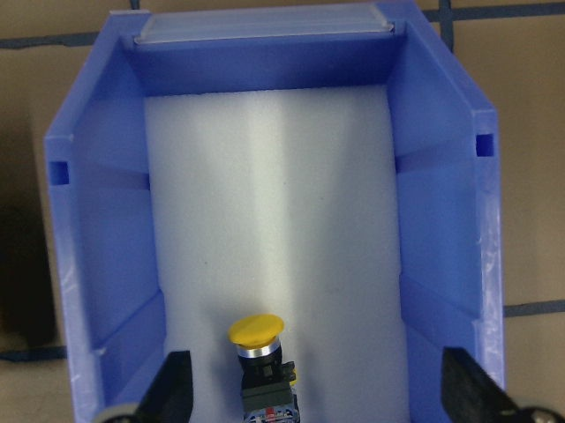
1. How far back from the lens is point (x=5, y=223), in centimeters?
31.4
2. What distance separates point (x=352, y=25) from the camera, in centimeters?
25.3
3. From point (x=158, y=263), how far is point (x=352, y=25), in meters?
0.203
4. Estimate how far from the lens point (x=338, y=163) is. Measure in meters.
0.291
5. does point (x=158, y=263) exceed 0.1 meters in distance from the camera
Yes
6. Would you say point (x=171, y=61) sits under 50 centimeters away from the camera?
Yes
